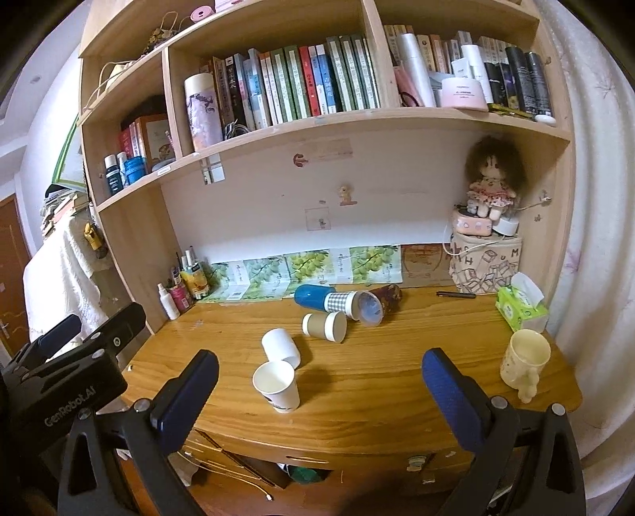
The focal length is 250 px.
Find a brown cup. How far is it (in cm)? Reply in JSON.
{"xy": [324, 326], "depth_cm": 51.7}
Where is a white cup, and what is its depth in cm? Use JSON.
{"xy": [280, 346], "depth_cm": 48.4}
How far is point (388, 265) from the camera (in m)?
0.742
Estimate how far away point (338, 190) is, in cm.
65.4
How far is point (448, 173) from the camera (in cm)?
57.1
